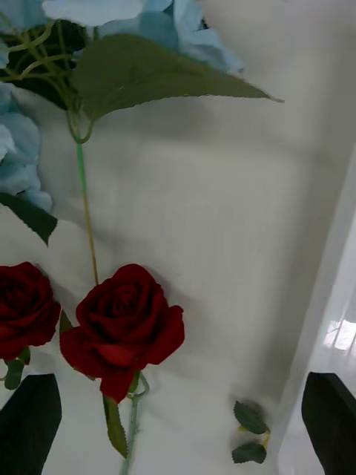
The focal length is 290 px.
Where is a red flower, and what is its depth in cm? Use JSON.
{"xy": [123, 331], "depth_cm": 21.2}
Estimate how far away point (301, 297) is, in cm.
22.4
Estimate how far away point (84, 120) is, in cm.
22.5
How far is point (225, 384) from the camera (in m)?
0.270
